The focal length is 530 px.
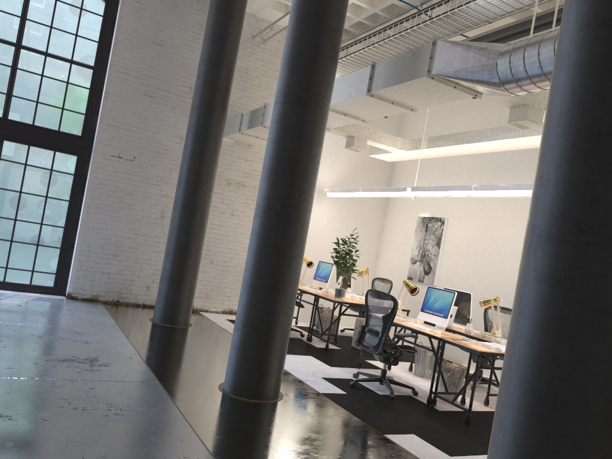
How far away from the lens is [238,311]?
4.85 metres

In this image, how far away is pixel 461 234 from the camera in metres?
8.82

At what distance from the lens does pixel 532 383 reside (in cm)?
211

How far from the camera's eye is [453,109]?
31.1ft

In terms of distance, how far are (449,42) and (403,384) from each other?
11.8ft

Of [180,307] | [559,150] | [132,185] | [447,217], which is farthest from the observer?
[447,217]

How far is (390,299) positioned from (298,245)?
4.71 feet

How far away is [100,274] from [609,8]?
7.75 meters

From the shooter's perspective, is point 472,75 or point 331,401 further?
point 331,401

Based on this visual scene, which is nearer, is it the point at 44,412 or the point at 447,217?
the point at 44,412

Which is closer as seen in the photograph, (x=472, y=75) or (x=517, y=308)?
(x=517, y=308)

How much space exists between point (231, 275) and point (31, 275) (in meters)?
3.13

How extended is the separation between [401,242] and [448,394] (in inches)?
186

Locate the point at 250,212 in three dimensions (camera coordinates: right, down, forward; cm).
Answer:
(-98, -45, 939)

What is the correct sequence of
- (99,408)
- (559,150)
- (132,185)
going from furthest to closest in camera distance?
(132,185)
(99,408)
(559,150)

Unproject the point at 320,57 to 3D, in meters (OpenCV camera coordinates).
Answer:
(0.13, -1.63, 4.77)

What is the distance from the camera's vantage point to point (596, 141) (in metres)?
2.06

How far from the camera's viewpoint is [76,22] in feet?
26.8

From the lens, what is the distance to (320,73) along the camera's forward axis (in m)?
4.78

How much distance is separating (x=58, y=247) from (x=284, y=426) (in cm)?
568

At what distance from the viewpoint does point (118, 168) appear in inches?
327

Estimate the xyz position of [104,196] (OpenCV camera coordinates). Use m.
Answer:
(-3.13, -0.64, 8.24)

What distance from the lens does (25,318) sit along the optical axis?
20.7 ft
